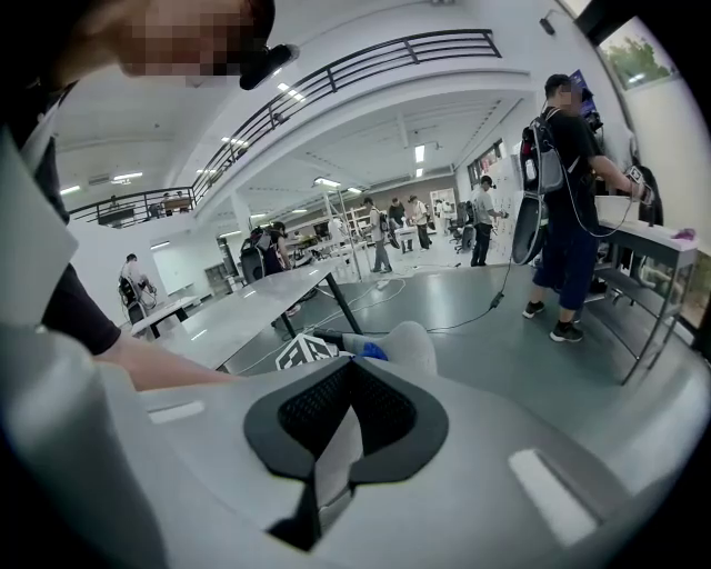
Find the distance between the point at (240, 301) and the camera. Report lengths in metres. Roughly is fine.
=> Somewhere near 0.7 meters.
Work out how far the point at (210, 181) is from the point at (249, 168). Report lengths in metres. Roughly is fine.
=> Roughly 2.3 meters in a straight line.
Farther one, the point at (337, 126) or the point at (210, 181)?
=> The point at (210, 181) is more distant.
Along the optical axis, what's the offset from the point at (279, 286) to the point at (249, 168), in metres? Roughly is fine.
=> The point at (249, 168) is farther by 1.7 meters.
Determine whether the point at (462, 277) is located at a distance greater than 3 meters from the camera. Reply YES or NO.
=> NO.
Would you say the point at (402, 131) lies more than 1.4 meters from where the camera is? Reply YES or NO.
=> YES.
